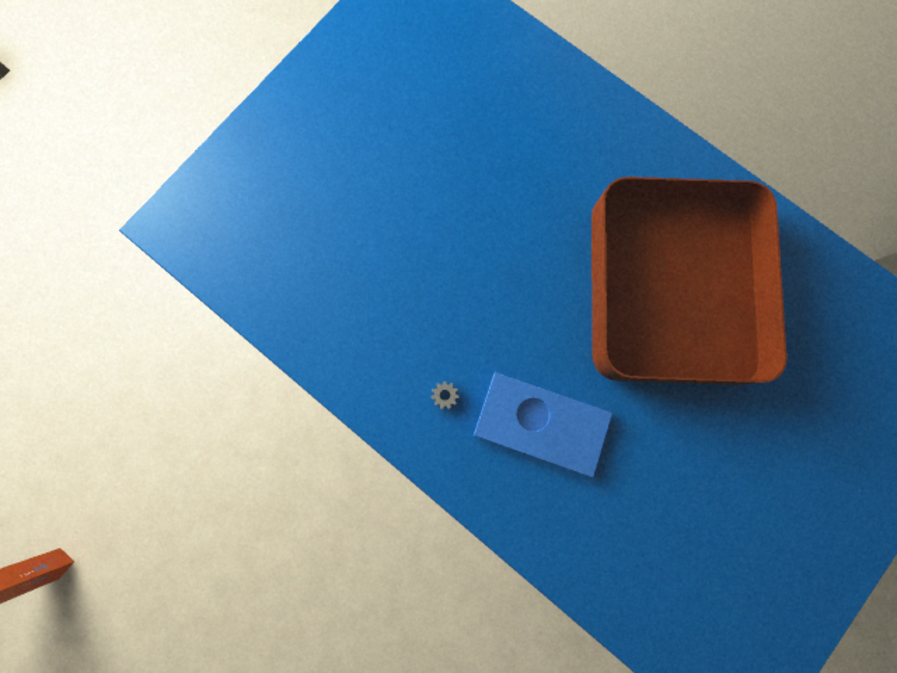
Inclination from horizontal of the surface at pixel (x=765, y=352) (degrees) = 90°
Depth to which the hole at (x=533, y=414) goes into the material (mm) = 6 millimetres
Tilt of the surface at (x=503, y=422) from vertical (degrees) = 90°
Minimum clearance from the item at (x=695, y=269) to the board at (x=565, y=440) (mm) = 35 millimetres
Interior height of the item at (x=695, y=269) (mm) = 45 millimetres
